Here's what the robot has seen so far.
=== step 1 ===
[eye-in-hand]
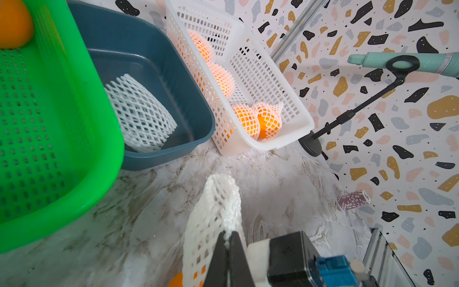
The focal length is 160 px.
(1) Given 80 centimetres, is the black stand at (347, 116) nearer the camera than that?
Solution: yes
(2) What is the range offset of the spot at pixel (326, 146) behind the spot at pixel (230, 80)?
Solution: Approximately 28.7 centimetres.
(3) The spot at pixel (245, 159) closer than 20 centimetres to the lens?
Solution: no
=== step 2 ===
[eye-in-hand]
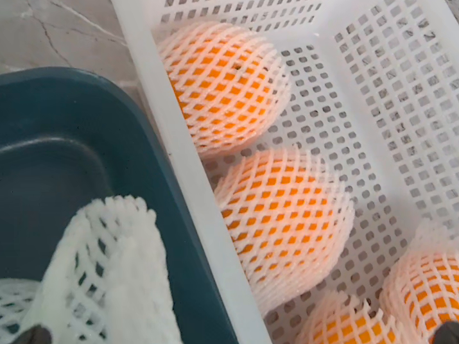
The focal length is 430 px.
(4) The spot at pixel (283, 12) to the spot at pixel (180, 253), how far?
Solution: Looks like 21.3 centimetres.
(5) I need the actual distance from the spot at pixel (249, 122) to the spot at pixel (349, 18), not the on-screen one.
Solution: About 15.6 centimetres apart.
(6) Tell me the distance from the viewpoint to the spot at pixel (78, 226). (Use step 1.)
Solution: It's 16.7 centimetres away.
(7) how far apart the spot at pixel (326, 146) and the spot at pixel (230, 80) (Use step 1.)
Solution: roughly 48.5 centimetres
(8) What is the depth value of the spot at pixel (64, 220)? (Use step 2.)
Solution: About 26.2 centimetres.
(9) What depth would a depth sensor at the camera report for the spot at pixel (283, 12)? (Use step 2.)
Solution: Looks like 34.2 centimetres.
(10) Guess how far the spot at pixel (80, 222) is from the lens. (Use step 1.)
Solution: 16.9 centimetres, roughly.
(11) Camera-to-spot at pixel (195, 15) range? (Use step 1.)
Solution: Roughly 35.7 centimetres.
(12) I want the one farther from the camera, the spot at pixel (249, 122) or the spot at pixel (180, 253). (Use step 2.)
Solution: Probably the spot at pixel (249, 122).
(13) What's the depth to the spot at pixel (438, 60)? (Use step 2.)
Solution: 31.6 centimetres or so.
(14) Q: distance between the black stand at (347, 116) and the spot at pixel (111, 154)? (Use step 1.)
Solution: 54.7 centimetres
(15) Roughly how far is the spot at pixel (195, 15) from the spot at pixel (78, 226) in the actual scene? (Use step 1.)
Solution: Around 41.0 centimetres.
